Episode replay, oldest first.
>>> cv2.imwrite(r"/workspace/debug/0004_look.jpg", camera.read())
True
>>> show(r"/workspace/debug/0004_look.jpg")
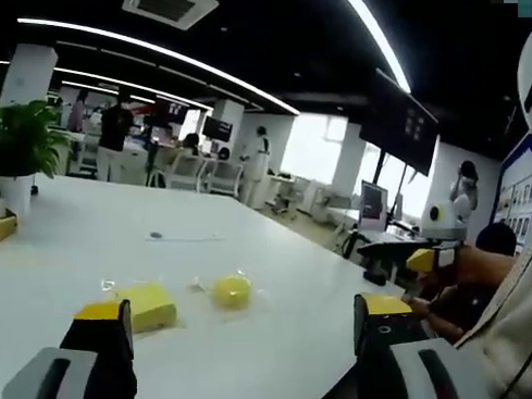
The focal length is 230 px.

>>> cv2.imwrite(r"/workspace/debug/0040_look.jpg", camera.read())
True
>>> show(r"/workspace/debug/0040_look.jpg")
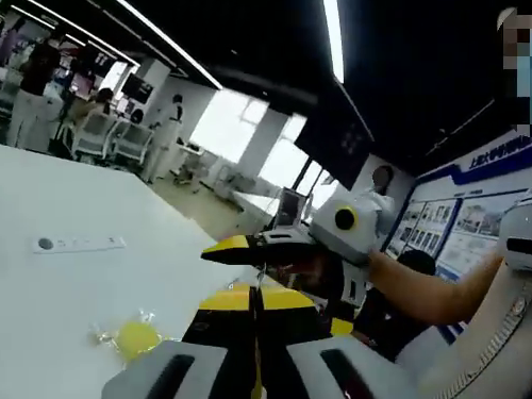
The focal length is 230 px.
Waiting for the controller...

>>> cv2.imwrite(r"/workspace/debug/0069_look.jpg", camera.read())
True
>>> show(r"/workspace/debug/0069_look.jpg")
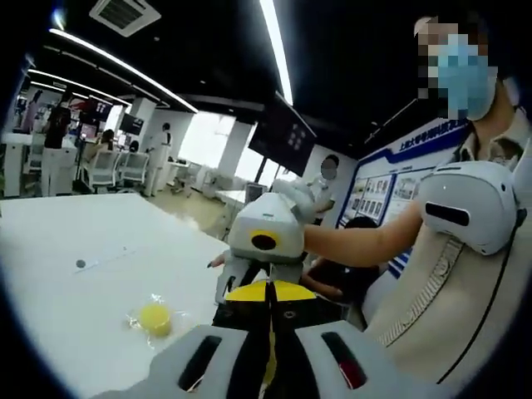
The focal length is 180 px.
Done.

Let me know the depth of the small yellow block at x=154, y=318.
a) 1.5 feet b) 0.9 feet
b) 0.9 feet
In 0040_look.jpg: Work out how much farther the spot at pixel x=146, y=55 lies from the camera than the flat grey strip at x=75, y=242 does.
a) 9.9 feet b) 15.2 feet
b) 15.2 feet
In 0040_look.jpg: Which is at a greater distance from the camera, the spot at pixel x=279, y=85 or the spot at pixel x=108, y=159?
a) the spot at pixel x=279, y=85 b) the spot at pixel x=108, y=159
a) the spot at pixel x=279, y=85
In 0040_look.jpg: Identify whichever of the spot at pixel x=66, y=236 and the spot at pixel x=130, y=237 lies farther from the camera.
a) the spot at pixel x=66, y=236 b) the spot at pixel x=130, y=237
b) the spot at pixel x=130, y=237
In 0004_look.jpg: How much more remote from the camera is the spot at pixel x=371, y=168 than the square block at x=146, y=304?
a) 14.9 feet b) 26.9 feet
a) 14.9 feet
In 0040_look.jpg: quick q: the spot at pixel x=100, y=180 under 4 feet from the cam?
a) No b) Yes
b) Yes
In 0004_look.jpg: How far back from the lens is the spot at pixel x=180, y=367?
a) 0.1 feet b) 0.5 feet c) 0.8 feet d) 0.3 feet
c) 0.8 feet
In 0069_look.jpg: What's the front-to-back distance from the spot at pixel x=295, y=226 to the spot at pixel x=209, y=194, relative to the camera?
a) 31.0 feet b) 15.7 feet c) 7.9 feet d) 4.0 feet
b) 15.7 feet
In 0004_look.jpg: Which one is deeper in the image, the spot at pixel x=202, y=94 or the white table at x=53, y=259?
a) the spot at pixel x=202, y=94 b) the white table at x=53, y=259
a) the spot at pixel x=202, y=94
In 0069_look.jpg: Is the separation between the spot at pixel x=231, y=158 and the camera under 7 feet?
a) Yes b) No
b) No
